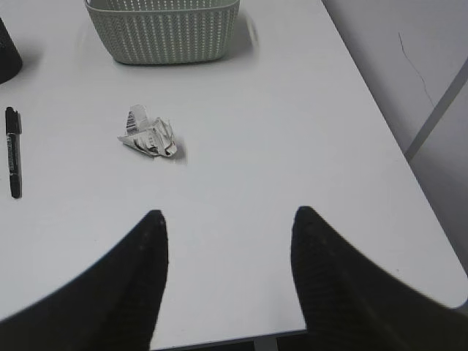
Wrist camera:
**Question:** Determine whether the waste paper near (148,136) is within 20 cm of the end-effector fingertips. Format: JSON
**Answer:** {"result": false}

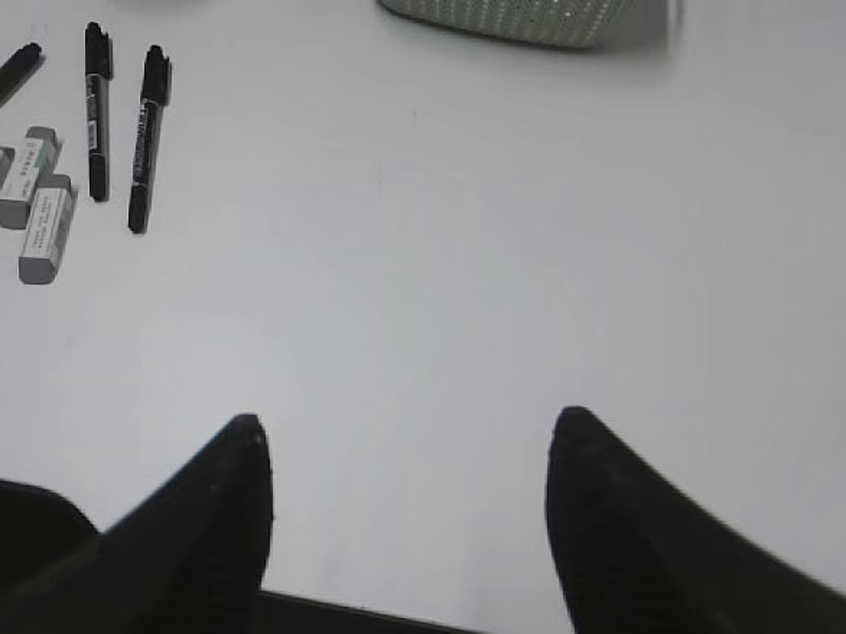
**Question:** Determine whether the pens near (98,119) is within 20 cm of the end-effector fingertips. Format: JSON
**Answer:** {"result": false}

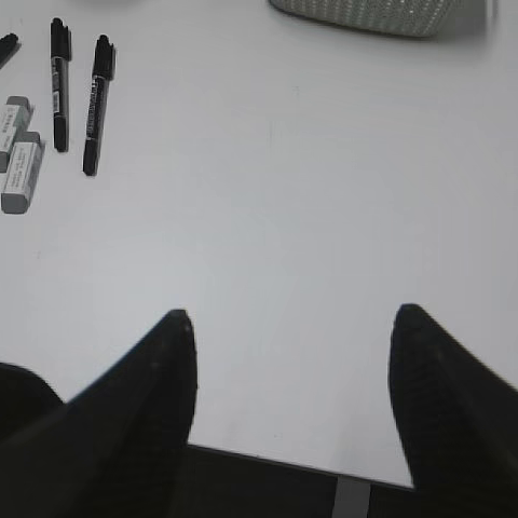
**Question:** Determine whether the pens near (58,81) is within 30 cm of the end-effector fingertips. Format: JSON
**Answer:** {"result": false}

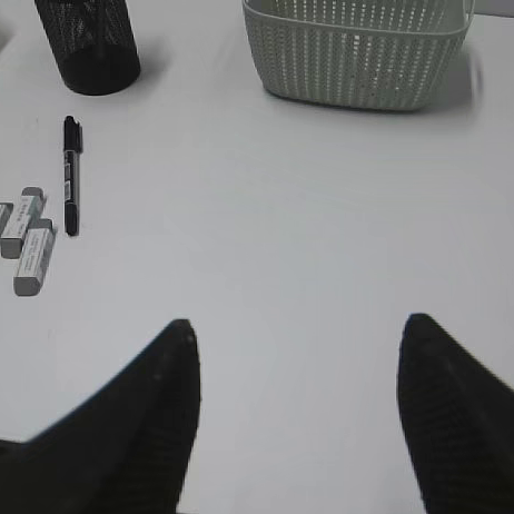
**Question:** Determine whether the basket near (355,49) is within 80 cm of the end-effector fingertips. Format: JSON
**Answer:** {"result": true}

